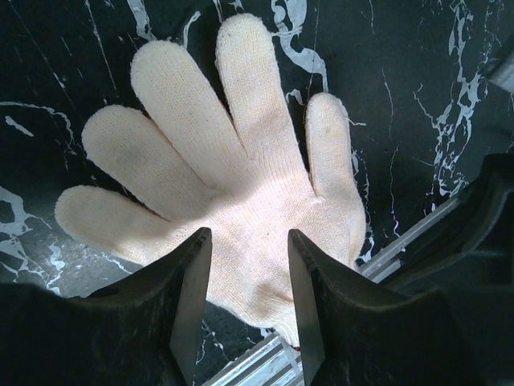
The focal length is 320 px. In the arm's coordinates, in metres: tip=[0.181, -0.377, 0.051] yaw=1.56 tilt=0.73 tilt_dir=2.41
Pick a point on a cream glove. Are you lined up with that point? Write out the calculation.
Cream glove: pixel (204, 166)
Where the gripper would land if it went straight down: (227, 217)
Gap right in the picture ≈ -0.011 m
Gap up in the picture ≈ 0.029 m
Picture right, in the arm's axes = (cos(yaw), sin(yaw)) = (cos(1.56), sin(1.56)) = (0.011, 1.000)
Picture up, in the arm's axes = (-sin(yaw), cos(yaw)) = (-1.000, 0.011)
Move = gap right × picture right + gap up × picture up = -0.011 × (0.011, 1.000) + 0.029 × (-1.000, 0.011) = (-0.029, -0.011) m
Goal = tip + move = (0.181, -0.377) + (-0.029, -0.011) = (0.152, -0.388) m
Length of the move = √((-0.029)² + (-0.011)²) = 0.031 m
Lined up (within 0.02 m)? 0.031 ≥ 0.02, so no
